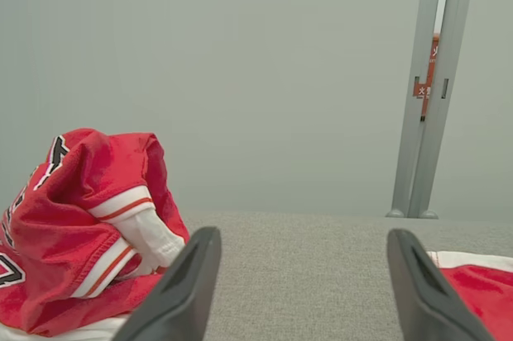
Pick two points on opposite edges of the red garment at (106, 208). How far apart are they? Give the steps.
Actual span ≈ 17.9 cm
Opposite edges: (23, 330), (155, 139)
Apparent span = √((155 − 23)² + (330 − 139)²) = 232 px
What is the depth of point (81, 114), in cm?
75.2
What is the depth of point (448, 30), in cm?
68.2
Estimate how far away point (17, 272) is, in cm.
31.1
